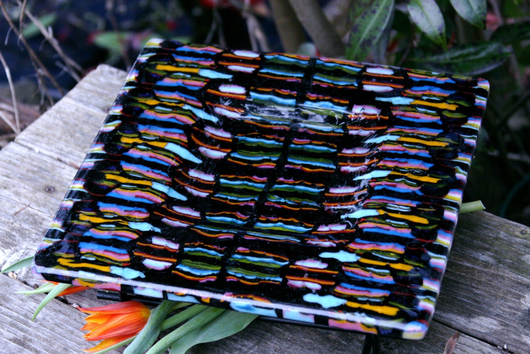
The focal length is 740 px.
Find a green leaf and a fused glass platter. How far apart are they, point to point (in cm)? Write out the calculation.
Green leaf: at (466, 59), depth ~ 69.3 cm
Fused glass platter: at (272, 186), depth ~ 56.5 cm
Offset in the image plane ~ 21.9 cm
Depth offset = 69.3 - 56.5 = 12.8 cm
Total distance = sqrt(offset in the image plane**2 + depth offset**2) = sqrt(21.9**2 + 12.8**2) = 25.4 cm
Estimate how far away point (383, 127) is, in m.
0.578
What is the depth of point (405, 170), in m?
0.542
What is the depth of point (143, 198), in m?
0.544
